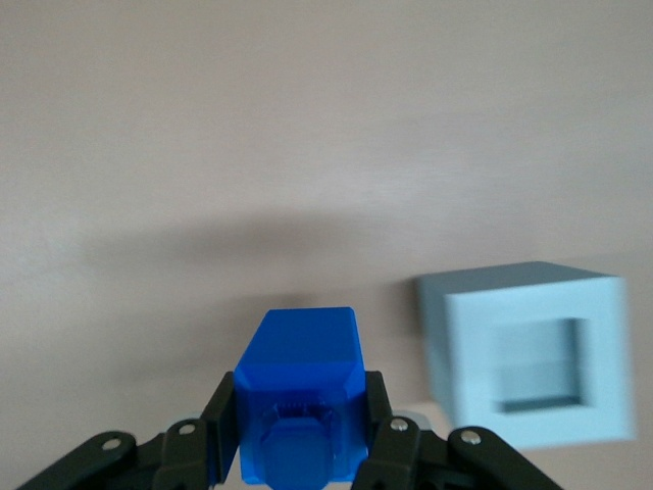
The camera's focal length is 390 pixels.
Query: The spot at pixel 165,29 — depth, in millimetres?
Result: 284 millimetres, roughly.
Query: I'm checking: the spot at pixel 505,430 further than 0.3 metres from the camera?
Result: no
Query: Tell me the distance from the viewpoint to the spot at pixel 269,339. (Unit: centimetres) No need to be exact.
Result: Roughly 16 centimetres.
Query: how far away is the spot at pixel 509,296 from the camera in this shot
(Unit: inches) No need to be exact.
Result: Somewhere near 8 inches.
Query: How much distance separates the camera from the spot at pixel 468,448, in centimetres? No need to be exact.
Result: It's about 9 centimetres away.
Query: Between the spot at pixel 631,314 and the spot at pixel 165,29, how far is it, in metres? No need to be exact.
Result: I'd say 0.40 metres.
